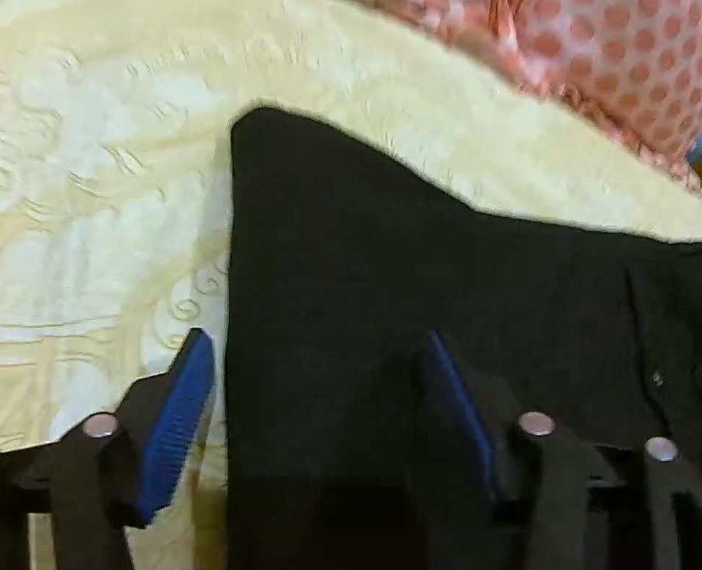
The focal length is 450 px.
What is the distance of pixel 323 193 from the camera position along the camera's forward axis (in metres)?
0.17

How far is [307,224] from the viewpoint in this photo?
158 millimetres

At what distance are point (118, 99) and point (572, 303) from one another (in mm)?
236

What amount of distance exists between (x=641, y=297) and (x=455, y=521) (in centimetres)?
18.4

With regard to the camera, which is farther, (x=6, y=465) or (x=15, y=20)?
(x=15, y=20)

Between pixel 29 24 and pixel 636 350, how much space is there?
1.219ft

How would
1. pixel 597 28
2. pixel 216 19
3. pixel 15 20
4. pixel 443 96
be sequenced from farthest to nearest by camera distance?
pixel 597 28, pixel 443 96, pixel 216 19, pixel 15 20

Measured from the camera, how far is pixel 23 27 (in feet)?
0.53

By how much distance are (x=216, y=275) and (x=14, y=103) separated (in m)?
0.12

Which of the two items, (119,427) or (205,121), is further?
(205,121)

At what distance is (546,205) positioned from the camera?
28.5 cm

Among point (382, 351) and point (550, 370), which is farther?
point (550, 370)

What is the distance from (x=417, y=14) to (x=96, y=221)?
0.999 feet

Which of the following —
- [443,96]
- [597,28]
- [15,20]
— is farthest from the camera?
[597,28]

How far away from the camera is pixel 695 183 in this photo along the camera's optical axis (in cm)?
54.4

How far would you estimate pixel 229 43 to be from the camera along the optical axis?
0.716 ft

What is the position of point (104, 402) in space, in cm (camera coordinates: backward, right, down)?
(-12.0, -7.4, 3.8)

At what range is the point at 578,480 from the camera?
6.5 centimetres

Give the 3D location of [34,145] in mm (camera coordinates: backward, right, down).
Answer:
(-142, -128, -53)

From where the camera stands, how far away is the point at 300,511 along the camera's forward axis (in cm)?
11.1

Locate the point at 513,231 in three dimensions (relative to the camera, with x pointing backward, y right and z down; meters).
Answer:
(-0.209, 0.080, -0.025)

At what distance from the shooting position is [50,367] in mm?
116

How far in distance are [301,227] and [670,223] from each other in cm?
44.8
